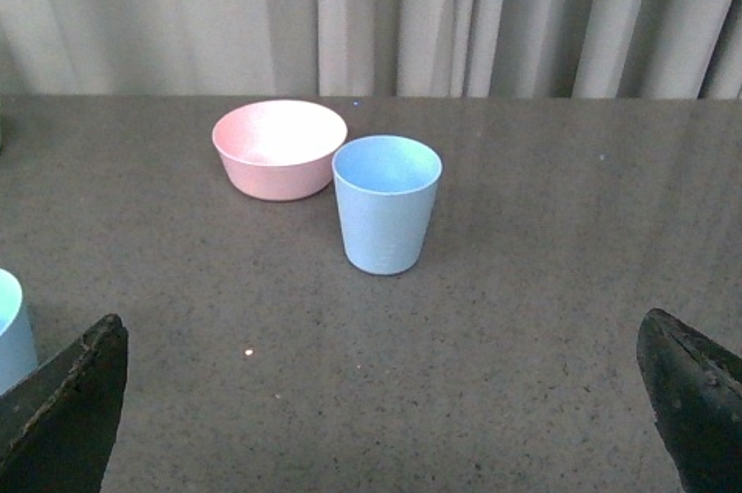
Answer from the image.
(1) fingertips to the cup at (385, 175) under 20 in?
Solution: Yes.
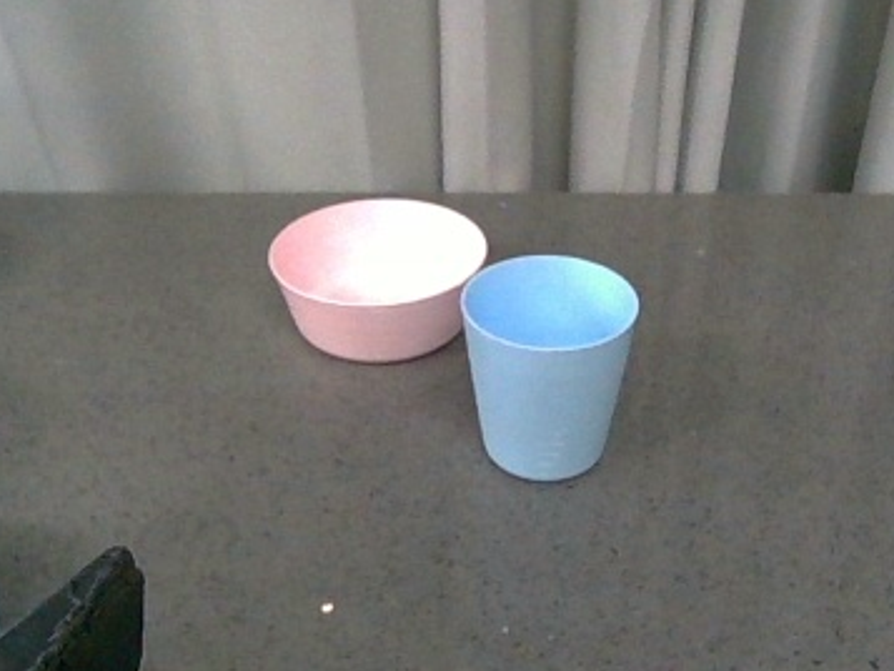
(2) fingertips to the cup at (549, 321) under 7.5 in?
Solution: No.
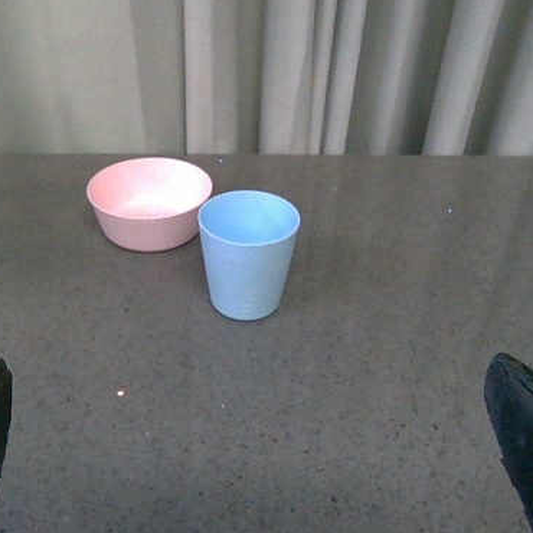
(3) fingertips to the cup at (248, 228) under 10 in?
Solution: No.
